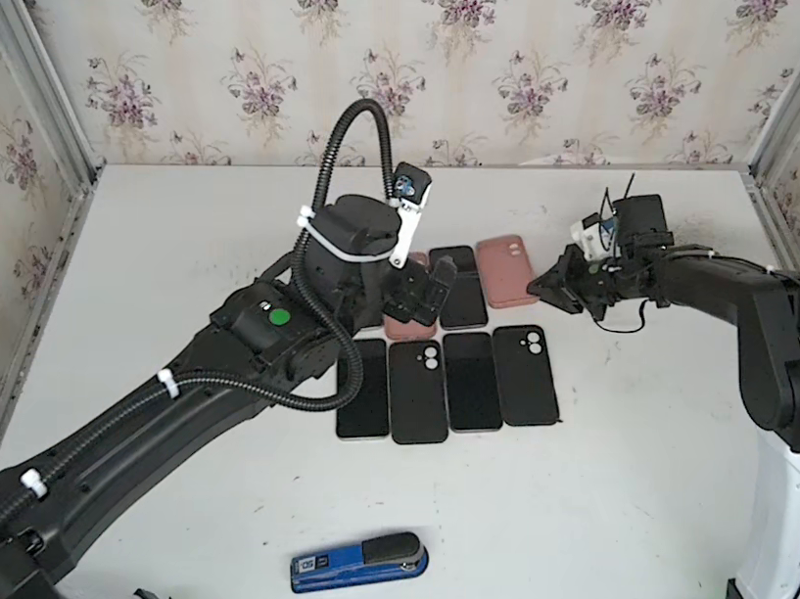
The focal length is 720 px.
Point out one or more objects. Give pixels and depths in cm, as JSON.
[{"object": "blue black stapler", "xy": [380, 555], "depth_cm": 78.3}]
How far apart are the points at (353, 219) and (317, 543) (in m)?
0.465
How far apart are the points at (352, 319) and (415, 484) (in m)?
0.381
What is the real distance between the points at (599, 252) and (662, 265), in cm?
35.4
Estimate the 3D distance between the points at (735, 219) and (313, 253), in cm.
89.3
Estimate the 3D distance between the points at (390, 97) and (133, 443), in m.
0.844
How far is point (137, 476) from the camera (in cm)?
45.5
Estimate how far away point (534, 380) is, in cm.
97.5
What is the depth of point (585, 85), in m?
1.186
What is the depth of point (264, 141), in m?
1.243
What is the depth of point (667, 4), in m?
1.085
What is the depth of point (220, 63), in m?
1.146
